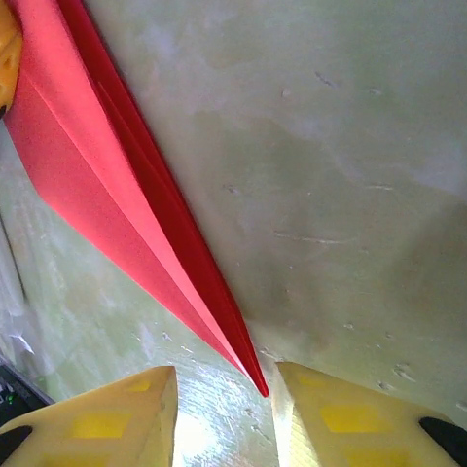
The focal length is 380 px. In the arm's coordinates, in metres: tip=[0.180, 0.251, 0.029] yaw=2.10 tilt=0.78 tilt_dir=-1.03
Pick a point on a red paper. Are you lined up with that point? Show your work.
Red paper: at (92, 160)
Going straight down, the gripper lands at: (269, 345)
Offset right in the image ≈ -0.071 m
Offset up in the image ≈ 0.041 m
Image right, in the arm's axes = (cos(yaw), sin(yaw)) = (cos(2.10), sin(2.10)) = (-0.505, 0.863)
Image up, in the arm's axes = (-sin(yaw), cos(yaw)) = (-0.863, -0.505)
Move = offset right × image right + offset up × image up = -0.071 × (-0.505, 0.863) + 0.041 × (-0.863, -0.505) = (0.000, -0.082) m
Target = tip + move = (0.180, 0.251) + (0.000, -0.082) = (0.180, 0.169) m
Length of the move = √(0.000² + (-0.082)²) = 0.082 m
Lined up (within 0.02 m)? 0.082 ≥ 0.02, so no
